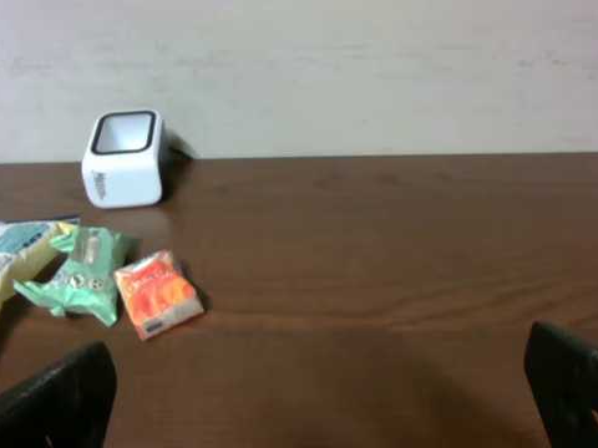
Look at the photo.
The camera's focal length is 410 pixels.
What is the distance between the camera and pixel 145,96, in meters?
0.577

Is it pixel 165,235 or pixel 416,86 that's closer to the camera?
pixel 165,235

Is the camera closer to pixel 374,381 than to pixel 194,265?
Yes

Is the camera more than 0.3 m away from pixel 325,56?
Yes

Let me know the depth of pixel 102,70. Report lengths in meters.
0.559

